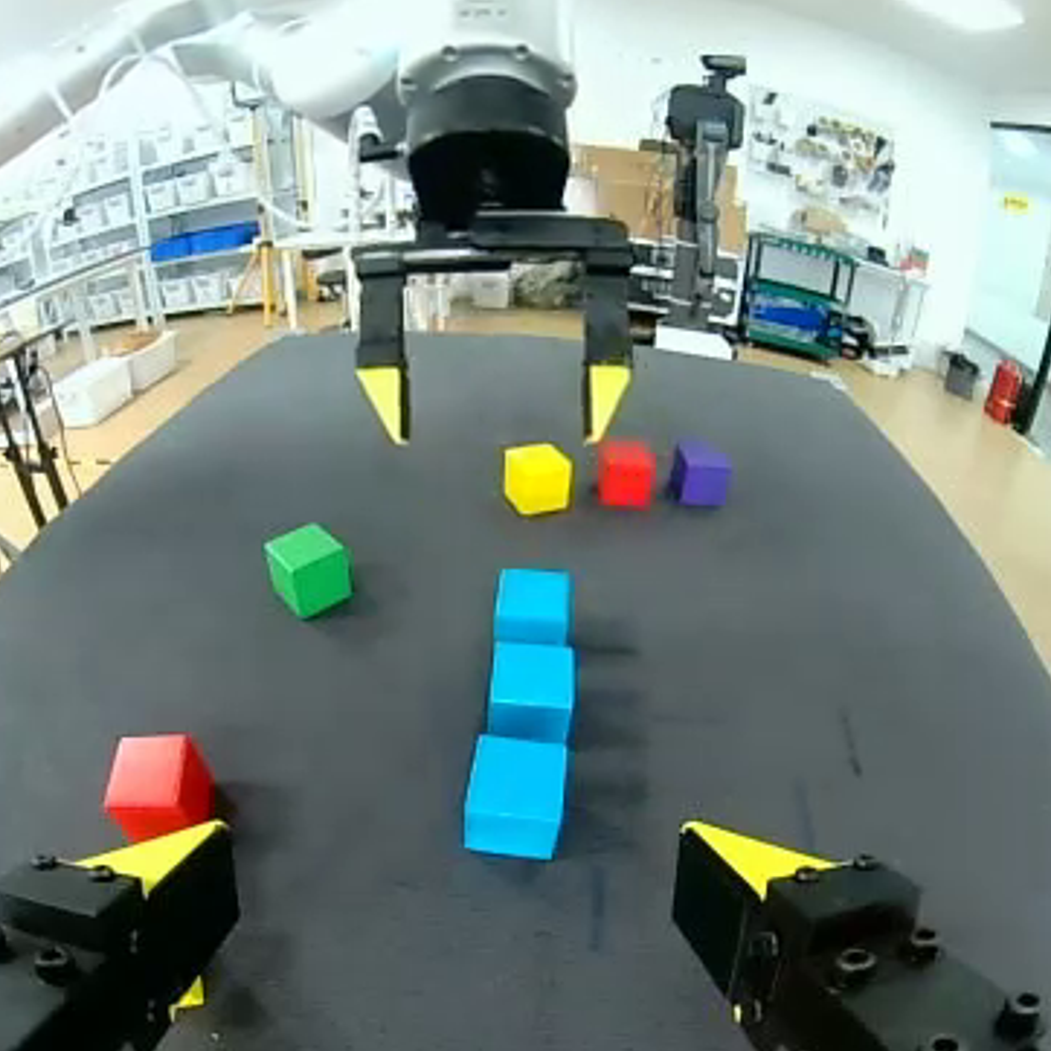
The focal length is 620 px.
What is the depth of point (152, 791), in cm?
17.8
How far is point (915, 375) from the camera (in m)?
3.353
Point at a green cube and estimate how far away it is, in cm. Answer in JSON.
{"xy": [306, 558], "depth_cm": 27.8}
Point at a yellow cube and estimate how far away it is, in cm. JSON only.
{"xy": [538, 477], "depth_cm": 35.1}
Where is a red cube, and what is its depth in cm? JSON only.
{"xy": [158, 796], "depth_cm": 17.7}
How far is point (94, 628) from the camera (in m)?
0.282
